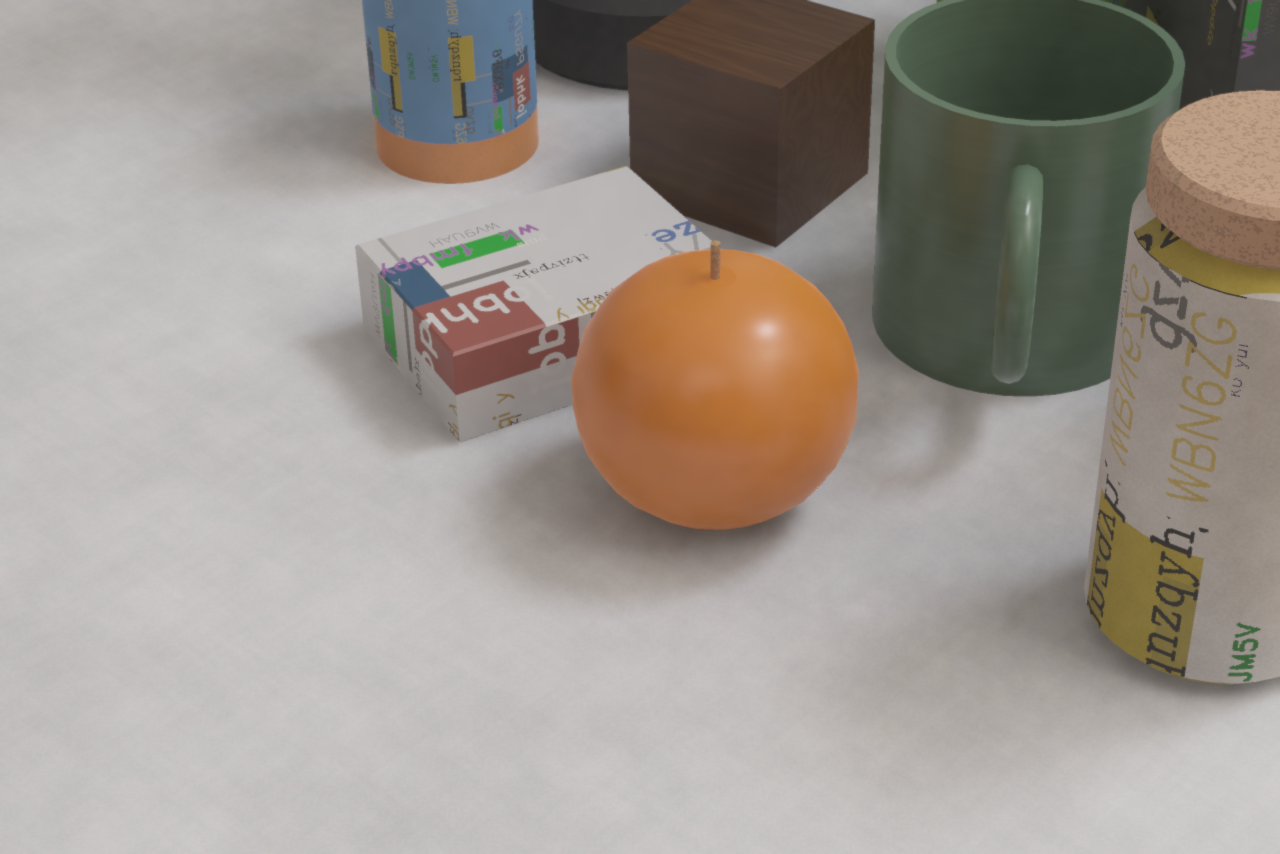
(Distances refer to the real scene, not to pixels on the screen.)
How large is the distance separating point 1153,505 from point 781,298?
10.9cm

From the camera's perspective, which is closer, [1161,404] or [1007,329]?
[1161,404]

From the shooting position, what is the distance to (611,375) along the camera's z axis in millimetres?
575

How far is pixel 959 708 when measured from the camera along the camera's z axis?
21.68 inches

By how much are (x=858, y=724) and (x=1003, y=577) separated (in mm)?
68

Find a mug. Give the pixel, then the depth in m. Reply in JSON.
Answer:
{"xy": [1014, 186], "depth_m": 0.600}

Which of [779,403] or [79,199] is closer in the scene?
[779,403]

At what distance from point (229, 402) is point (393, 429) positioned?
51 mm

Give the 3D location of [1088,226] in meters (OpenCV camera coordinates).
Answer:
(0.122, -0.055, 0.623)

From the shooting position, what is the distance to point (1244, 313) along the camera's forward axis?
488 millimetres

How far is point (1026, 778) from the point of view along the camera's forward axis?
0.53 meters

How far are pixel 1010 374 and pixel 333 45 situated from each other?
338 millimetres

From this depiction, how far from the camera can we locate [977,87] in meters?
0.68

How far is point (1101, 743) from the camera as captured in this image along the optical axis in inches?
21.26

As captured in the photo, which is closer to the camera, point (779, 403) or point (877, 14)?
point (779, 403)

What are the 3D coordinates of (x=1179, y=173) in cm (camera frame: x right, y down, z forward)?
(11.5, -5.4, 48.9)

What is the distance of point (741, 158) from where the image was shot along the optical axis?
0.71 m

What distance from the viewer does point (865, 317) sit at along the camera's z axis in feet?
2.26
